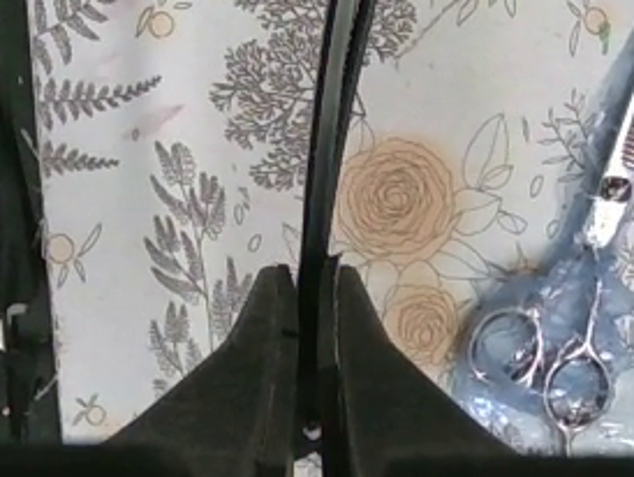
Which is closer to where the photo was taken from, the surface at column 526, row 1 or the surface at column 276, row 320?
surface at column 276, row 320
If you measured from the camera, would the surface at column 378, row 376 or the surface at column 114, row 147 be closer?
surface at column 378, row 376
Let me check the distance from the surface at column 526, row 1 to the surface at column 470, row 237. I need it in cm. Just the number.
7.8
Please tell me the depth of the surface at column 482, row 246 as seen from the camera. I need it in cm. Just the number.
29.5
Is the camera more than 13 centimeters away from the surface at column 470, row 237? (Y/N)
Y
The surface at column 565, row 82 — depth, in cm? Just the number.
29.3
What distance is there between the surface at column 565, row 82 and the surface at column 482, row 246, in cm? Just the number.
6.0
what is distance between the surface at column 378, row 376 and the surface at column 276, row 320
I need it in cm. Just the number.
2.2
